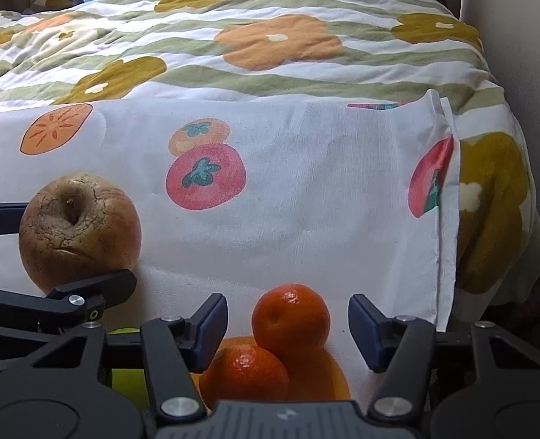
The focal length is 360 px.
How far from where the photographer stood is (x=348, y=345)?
0.173 m

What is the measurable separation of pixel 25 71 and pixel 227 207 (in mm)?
1043

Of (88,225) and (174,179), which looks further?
(174,179)

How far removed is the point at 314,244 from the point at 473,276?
337 mm

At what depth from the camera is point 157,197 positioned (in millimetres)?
243

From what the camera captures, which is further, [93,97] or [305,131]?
[93,97]

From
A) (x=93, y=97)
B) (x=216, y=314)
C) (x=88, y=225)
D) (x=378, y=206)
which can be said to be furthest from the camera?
(x=93, y=97)

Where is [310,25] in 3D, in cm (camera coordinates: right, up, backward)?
(9.2, 46.3, -77.2)

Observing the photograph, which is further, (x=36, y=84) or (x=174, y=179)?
(x=36, y=84)

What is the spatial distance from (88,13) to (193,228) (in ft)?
3.965

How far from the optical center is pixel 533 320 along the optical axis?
1.455 ft

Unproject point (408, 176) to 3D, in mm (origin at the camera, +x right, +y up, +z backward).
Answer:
(93, 29, -231)

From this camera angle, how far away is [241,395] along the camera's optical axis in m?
0.132

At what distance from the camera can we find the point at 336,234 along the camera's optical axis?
21.3 cm

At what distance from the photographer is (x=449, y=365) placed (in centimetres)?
8.1

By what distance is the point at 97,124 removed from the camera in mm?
305

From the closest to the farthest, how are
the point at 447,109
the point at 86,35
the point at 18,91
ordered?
the point at 447,109 → the point at 18,91 → the point at 86,35

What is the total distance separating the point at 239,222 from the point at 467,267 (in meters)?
0.358

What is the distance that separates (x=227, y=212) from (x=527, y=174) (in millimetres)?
485

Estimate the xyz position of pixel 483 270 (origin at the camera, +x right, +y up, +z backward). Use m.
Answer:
(0.289, -0.070, -0.427)

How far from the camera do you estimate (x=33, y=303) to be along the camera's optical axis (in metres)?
0.114

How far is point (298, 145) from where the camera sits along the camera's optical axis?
26.2 centimetres

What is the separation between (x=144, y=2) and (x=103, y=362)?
127.0 centimetres
